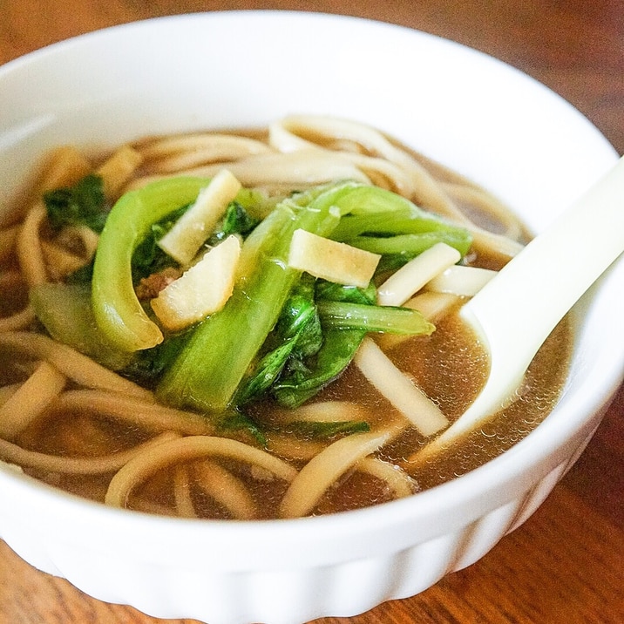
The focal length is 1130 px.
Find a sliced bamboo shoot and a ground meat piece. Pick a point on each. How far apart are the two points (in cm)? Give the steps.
Sliced bamboo shoot: pixel (200, 288), depth: about 24.8 cm
Ground meat piece: pixel (156, 283), depth: about 25.9 cm
Offset in the image plane: about 1.1 cm
Depth offset = 25.9 - 24.8 = 1.1 cm
Distance = sqrt(offset in the image plane^2 + depth offset^2) = sqrt(1.1^2 + 1.1^2) = 1.6 cm
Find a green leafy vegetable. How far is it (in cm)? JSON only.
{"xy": [247, 305], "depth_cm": 25.1}
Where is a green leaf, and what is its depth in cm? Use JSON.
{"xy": [78, 204], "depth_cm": 29.4}
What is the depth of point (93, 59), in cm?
29.6
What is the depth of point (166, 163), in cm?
31.6
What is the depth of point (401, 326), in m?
0.26
